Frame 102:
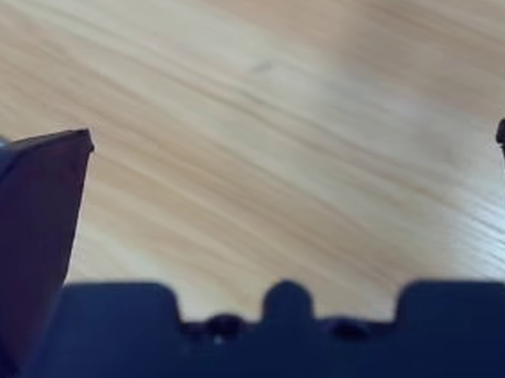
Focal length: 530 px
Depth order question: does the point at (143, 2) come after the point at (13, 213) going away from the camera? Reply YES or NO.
YES.
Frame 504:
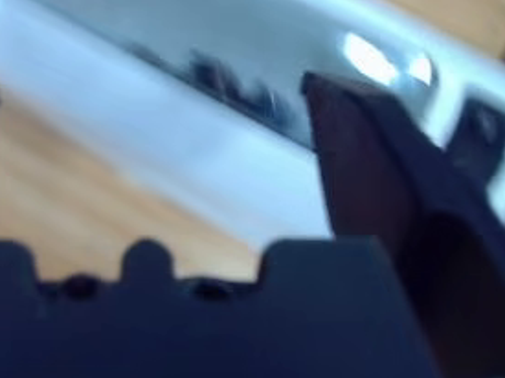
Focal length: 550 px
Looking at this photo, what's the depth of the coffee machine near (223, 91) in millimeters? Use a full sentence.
The coffee machine near (223, 91) has a depth from the camera of 181 millimeters.
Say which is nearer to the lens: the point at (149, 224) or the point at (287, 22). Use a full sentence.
Of the point at (149, 224) and the point at (287, 22), the one in front from the camera's view is the point at (287, 22).
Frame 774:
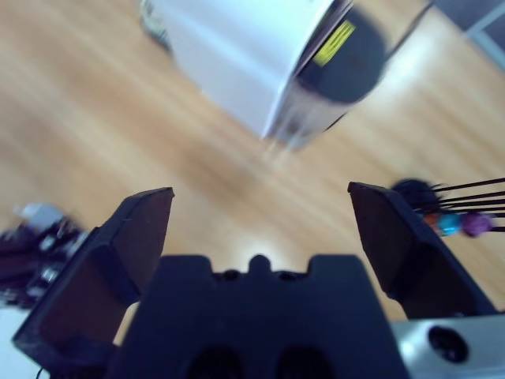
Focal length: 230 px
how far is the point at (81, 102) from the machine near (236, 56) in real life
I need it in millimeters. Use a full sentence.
The distance of the machine near (236, 56) from the point at (81, 102) is about 275 millimeters.
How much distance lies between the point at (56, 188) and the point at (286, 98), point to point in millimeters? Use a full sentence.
Measured point to point, the point at (56, 188) and the point at (286, 98) are 352 millimeters apart.
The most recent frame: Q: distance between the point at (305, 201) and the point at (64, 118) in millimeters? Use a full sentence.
The segment joining the point at (305, 201) and the point at (64, 118) has a length of 393 millimeters.
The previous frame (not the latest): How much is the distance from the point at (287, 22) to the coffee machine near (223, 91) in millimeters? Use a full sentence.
The actual distance between the point at (287, 22) and the coffee machine near (223, 91) is close to 32 millimeters.
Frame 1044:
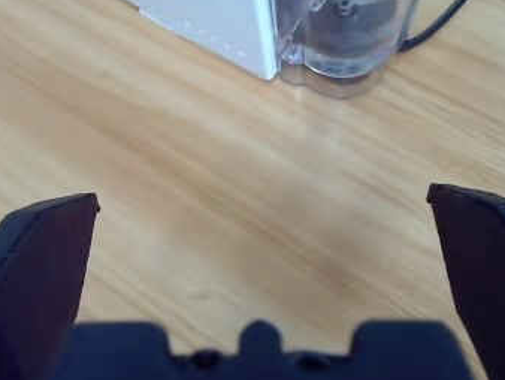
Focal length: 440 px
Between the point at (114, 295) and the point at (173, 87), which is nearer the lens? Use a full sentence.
In this photo, of the point at (173, 87) and the point at (114, 295), the one closer to the camera is the point at (114, 295).
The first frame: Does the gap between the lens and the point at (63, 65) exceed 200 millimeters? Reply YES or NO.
YES.
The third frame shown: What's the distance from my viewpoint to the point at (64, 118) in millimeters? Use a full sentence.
Relative to the camera, the point at (64, 118) sits at a depth of 350 millimeters.
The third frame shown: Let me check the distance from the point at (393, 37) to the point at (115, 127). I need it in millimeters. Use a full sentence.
The distance from the point at (393, 37) to the point at (115, 127) is 507 millimeters.
